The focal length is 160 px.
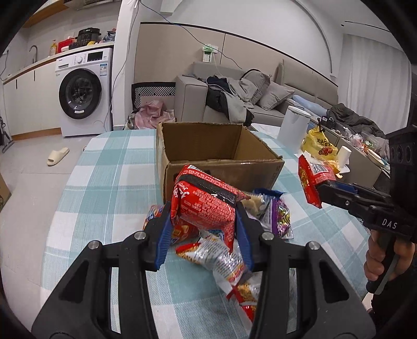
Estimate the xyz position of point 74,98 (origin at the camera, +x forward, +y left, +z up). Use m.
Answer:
(1.298, 1.510, 0.752)

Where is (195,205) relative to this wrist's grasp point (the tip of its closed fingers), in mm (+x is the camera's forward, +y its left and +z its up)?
(-26, 6, 7)

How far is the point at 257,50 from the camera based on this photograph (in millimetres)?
2068

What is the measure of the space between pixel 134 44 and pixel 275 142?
200.1 cm

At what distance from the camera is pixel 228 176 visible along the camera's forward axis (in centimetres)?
27.3

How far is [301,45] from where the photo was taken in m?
2.083

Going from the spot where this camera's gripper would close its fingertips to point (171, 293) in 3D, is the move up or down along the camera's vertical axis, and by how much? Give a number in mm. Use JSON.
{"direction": "down", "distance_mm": 157}

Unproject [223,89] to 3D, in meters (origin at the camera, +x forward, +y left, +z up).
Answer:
(1.673, -0.217, 0.835)

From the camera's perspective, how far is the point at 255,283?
0.152m

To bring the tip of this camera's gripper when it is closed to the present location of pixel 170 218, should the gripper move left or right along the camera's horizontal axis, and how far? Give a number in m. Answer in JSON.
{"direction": "left", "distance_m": 0.021}

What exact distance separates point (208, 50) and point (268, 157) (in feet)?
7.495

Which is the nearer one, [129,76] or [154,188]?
[154,188]

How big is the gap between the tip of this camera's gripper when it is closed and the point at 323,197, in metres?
0.126

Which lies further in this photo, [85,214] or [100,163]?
[100,163]

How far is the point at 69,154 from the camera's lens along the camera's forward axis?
4.003 feet

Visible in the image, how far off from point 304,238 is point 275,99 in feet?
6.759

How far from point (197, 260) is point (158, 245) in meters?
0.151

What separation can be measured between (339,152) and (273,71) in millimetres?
2145

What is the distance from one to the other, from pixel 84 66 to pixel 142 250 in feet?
6.263

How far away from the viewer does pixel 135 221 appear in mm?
275

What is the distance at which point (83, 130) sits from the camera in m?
1.492

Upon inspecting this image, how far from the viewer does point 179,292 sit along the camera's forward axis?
0.591 feet

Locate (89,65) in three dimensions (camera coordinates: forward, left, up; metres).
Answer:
(1.112, 1.186, 1.015)

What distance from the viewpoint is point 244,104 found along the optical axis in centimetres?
169.3

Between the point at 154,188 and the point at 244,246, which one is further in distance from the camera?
the point at 154,188

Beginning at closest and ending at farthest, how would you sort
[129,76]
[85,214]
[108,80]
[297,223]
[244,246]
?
[244,246], [85,214], [297,223], [108,80], [129,76]

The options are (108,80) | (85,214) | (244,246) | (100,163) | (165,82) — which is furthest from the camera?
(165,82)
